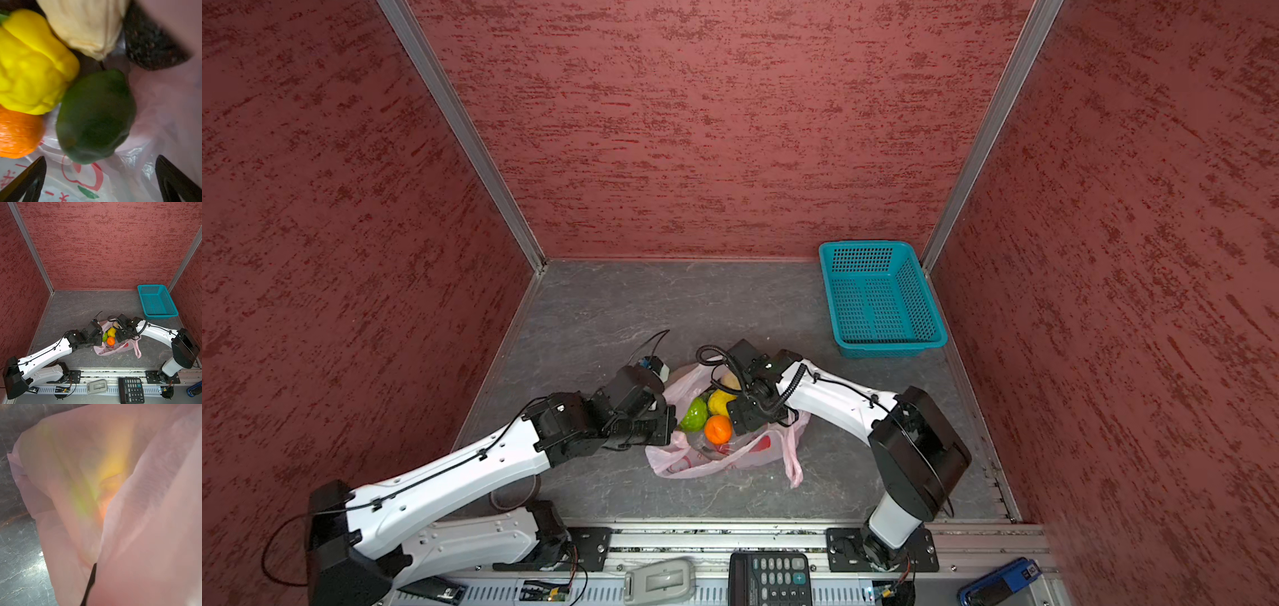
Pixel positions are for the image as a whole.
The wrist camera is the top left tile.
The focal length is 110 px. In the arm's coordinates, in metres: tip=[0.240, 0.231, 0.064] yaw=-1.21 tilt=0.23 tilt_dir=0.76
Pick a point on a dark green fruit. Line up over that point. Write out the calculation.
Dark green fruit: at (95, 118)
Where the gripper would land: (98, 162)
Error right in the image ~ -0.001 m
Error up in the image ~ 0.039 m
Image right, in the arm's axes = (cos(yaw), sin(yaw)) = (cos(-1.21), sin(-1.21)) = (0.353, -0.936)
Image up, in the arm's axes = (-sin(yaw), cos(yaw)) = (0.936, 0.353)
Move = error right * image right + error up * image up = -0.001 * (0.353, -0.936) + 0.039 * (0.936, 0.353) = (0.036, 0.015) m
Goal = tip + move = (0.240, 0.231) + (0.036, 0.015) = (0.276, 0.246) m
Length of the move = sqrt(0.036**2 + 0.015**2) = 0.039 m
Lined up to begin with (within 0.02 m)? 0.039 >= 0.02, so no
